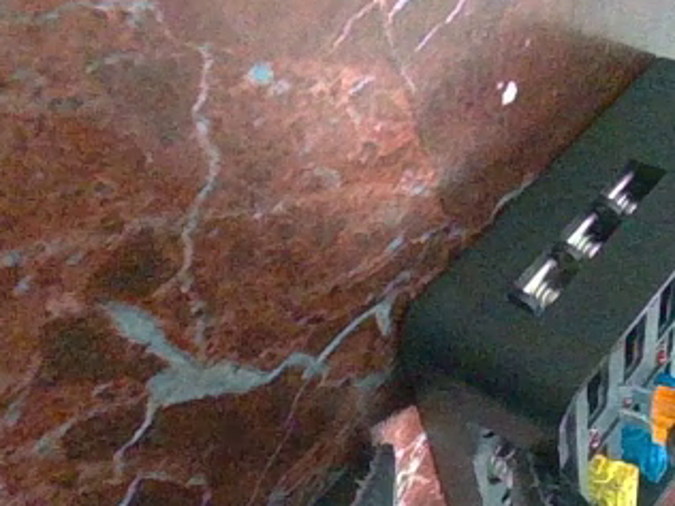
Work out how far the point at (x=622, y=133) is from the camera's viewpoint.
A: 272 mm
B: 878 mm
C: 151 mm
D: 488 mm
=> C
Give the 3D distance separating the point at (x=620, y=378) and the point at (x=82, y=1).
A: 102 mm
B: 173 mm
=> A
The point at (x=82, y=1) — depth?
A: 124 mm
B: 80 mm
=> B
